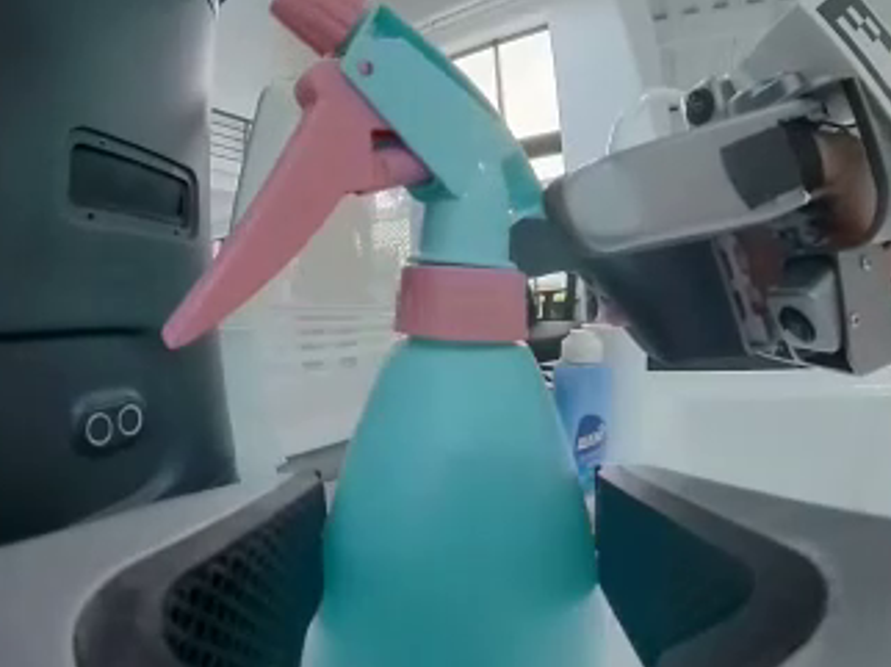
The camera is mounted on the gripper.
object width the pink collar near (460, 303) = 1.5 centimetres.
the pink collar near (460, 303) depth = 8.3 centimetres.
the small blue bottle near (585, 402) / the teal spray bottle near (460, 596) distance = 21.6 centimetres.
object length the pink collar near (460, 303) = 2.7 centimetres.
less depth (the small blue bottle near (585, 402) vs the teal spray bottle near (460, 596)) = The teal spray bottle.
